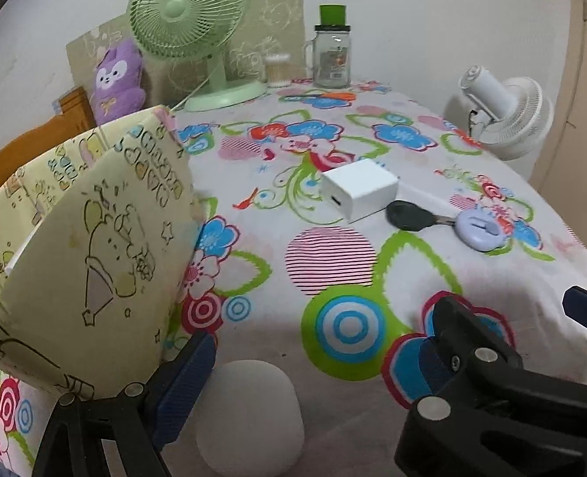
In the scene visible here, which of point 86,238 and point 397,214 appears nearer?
point 86,238

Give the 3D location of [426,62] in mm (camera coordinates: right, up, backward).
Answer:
(354, 505, -570)

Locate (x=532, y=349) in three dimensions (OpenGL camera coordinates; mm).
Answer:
(140, -63, -101)

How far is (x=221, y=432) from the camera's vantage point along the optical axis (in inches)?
3.33

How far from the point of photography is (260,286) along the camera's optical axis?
15.6cm

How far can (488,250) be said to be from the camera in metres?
0.156

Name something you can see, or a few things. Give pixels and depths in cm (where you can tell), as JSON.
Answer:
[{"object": "green desk fan", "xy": [186, 11]}, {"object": "black key", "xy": [409, 215], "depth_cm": 18.5}, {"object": "white charger", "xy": [359, 188], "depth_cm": 17.8}, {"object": "swab pot", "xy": [278, 70], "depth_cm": 49.9}, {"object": "white rounded case", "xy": [249, 418], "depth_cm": 8.9}, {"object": "purple plush", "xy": [118, 81], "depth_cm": 40.8}]

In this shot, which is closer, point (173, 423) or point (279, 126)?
point (173, 423)

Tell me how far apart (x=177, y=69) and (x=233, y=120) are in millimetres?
320

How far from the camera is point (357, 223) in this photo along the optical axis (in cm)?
18.8

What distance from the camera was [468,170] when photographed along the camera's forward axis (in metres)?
0.239

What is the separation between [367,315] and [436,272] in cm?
5.6

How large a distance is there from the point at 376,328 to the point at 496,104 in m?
0.718

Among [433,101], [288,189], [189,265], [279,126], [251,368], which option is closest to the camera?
[251,368]

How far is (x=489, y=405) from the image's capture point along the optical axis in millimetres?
40

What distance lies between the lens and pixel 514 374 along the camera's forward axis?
0.139 feet

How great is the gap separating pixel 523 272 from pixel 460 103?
783mm

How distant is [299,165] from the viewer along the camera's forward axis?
251 millimetres
